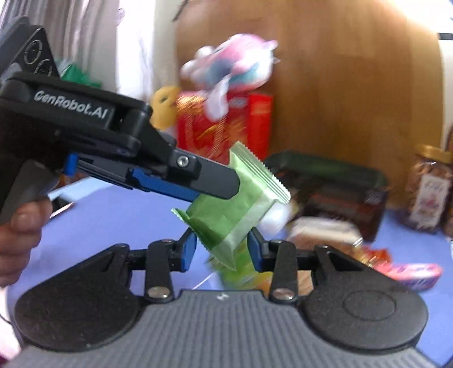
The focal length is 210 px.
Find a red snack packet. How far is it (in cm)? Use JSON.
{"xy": [246, 124], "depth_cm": 40.6}
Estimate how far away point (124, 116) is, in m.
0.070
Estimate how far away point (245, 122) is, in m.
0.404
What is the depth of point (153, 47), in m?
0.677
